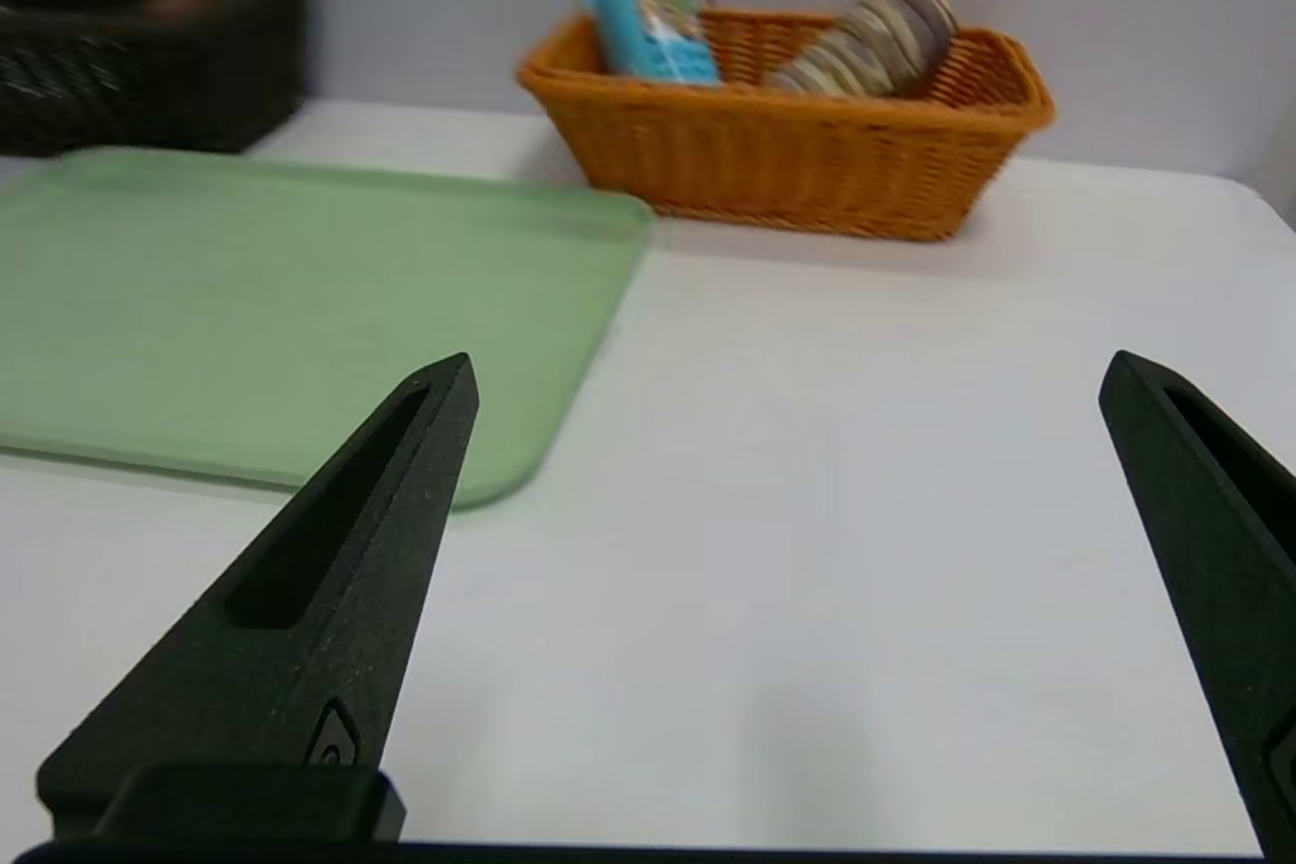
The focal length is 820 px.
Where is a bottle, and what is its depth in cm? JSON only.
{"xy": [661, 34], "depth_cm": 49.2}
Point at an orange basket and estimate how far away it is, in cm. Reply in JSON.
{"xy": [739, 152], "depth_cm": 45.1}
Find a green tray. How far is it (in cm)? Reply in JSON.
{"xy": [172, 310], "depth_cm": 39.1}
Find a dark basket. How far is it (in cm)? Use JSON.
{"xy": [27, 82], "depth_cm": 48.9}
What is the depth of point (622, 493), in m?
0.308
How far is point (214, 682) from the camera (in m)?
0.071
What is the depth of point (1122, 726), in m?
0.237
